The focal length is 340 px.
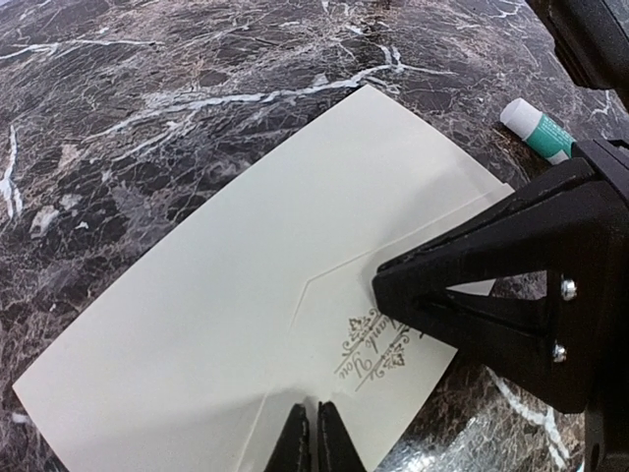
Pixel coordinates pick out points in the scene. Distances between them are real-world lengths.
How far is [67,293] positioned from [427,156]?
0.553ft

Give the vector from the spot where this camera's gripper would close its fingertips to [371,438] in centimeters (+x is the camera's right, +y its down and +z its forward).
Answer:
(1.9, 1.2, 0.4)

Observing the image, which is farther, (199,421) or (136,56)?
(136,56)

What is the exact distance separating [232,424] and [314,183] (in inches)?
3.79

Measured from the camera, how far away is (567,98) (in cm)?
22.6

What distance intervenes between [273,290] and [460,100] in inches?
6.51

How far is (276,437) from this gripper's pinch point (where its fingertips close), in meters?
0.01

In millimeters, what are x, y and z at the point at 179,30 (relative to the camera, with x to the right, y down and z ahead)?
(-84, -137, 185)

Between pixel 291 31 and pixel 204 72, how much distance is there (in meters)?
0.07

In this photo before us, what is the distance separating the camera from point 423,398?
0.340ft

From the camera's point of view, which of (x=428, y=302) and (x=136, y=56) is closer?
(x=428, y=302)

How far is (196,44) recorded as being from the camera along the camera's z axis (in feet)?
0.58

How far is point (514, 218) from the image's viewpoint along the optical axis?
7.5 centimetres

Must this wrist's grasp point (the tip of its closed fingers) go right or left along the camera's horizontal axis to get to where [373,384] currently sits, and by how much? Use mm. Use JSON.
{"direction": "right", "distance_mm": 20}

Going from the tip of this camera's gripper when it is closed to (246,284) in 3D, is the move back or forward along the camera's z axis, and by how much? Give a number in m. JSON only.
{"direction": "forward", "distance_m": 0.023}

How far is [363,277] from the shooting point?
0.12 metres

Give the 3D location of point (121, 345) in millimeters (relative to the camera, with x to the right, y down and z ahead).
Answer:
(-63, 37, 99)

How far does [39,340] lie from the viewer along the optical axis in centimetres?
9.4

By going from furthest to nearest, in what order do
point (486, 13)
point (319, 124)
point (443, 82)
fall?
point (486, 13), point (443, 82), point (319, 124)

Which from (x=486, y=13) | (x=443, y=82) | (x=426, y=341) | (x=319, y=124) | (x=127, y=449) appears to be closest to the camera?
(x=127, y=449)

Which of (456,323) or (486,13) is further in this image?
(486,13)

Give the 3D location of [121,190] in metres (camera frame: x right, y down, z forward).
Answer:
(-0.078, -0.020, 0.127)

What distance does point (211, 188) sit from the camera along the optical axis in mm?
133

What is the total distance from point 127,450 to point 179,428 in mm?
21

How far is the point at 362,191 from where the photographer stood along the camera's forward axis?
0.457ft

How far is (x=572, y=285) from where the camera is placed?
0.198ft

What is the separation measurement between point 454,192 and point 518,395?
3.74 inches
